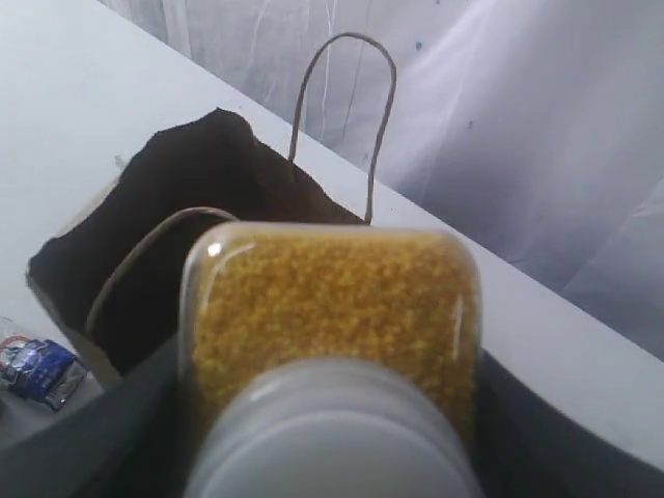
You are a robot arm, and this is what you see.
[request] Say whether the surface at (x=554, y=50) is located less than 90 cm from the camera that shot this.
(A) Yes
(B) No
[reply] (A) Yes
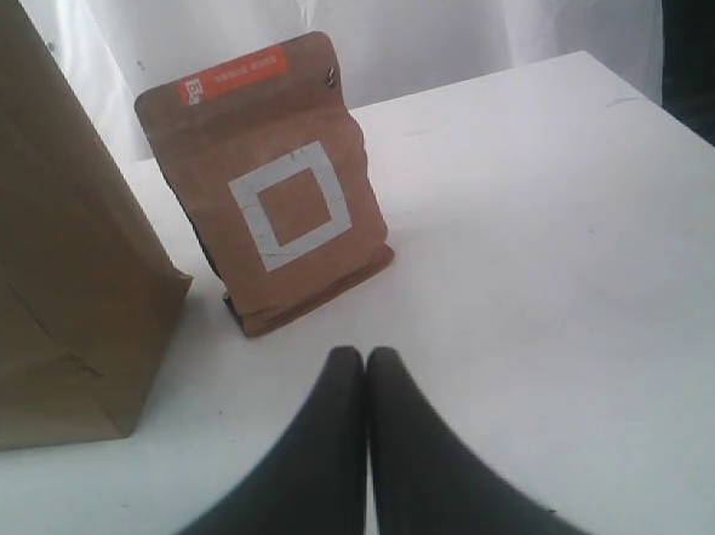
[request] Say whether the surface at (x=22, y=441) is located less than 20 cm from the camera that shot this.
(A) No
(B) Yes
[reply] (A) No
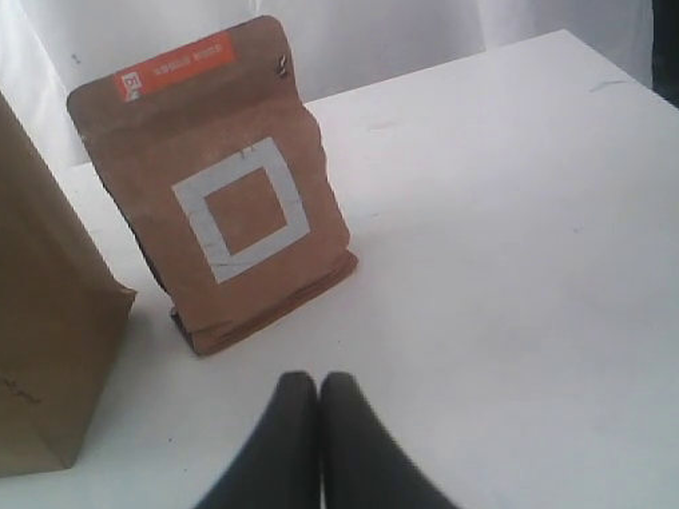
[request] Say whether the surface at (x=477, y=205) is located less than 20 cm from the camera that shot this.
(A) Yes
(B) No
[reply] (B) No
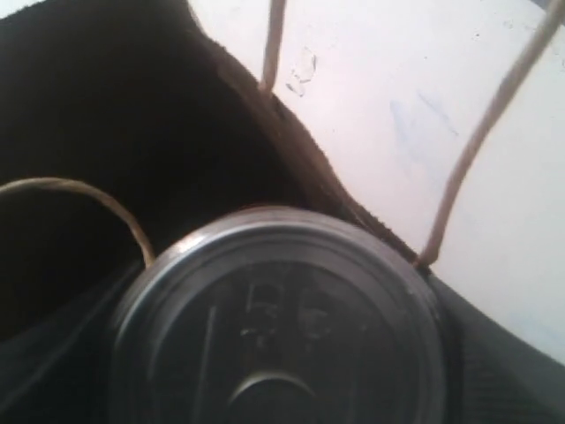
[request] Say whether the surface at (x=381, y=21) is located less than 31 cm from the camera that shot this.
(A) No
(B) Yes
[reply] (A) No
